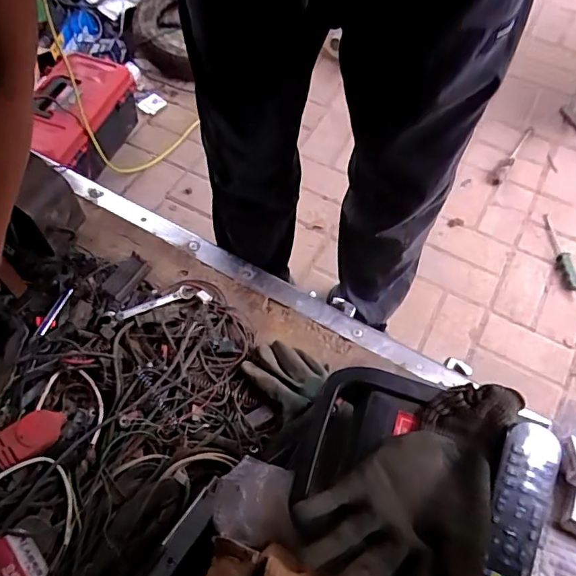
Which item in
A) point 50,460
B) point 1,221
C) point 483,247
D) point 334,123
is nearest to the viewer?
point 1,221

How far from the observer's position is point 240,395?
0.688m

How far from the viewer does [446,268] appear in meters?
1.224

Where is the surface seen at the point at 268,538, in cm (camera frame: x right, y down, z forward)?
(-1.7, 21.8, 41.5)

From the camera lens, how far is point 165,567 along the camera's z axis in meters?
0.530

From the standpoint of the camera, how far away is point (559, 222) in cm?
130.0

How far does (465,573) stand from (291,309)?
0.473 meters

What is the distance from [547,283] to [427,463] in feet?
3.089

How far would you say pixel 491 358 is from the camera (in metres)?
1.095

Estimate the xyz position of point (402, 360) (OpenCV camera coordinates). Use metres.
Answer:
(0.166, 0.109, 0.747)

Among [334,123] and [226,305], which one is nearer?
[226,305]

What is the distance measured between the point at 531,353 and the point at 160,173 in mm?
980

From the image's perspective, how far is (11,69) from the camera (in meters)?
0.367

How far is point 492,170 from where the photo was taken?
1364mm

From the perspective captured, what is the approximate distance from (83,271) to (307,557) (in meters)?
0.564

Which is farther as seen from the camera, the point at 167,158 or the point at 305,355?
the point at 167,158

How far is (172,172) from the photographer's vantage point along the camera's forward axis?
52.01 inches

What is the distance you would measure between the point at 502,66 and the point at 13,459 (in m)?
0.698

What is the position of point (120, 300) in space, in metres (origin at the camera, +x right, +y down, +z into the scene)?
(-0.256, 0.020, 0.747)

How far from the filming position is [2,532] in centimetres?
51.6

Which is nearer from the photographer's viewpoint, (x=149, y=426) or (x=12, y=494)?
(x=12, y=494)

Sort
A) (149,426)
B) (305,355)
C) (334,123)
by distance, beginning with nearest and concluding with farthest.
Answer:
(149,426) < (305,355) < (334,123)

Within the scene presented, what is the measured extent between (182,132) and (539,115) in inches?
39.12
